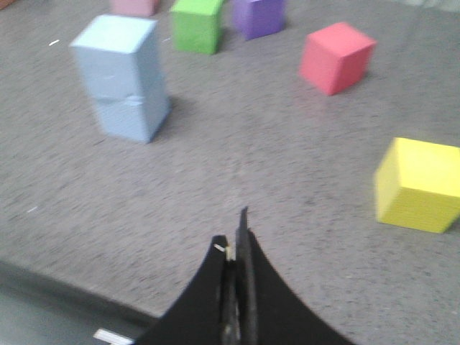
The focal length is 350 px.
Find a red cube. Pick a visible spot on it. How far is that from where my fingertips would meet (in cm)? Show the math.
Where the fingertips would meet: pixel (237, 261), depth ~ 11.7 cm
Red cube: pixel (338, 52), depth ~ 44.1 cm
Forward = object depth - fingertip depth = 44.1 - 11.7 = 32.4 cm
Right of the fingertips ~ 13.3 cm
Down from the fingertips ~ -17.1 cm
Distance = sqrt(forward**2 + right**2 + down**2) = sqrt(32.4**2 + 13.3**2 + (-17.1)**2) = 39.0 cm
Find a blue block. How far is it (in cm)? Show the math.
Location: (116, 50)
Edges: (111, 15), (119, 99)
Size in pixels = sqrt((119 - 111)**2 + (99 - 15)**2) = 84 px
True size ~ 8.6 cm
Distance from the camera = focal length * true size / size in pixels = 350 * 8.6 / 84 = 35.8 cm
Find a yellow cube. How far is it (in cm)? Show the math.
Location: (417, 174)
Edges: (411, 227), (426, 142)
Size in pixels = sqrt((426 - 411)**2 + (227 - 142)**2) = 86 px
True size ~ 8.3 cm
Distance from the camera = focal length * true size / size in pixels = 350 * 8.3 / 86 = 33.8 cm
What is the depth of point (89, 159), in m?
0.399
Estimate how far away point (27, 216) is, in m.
0.349
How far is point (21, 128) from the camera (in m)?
0.428
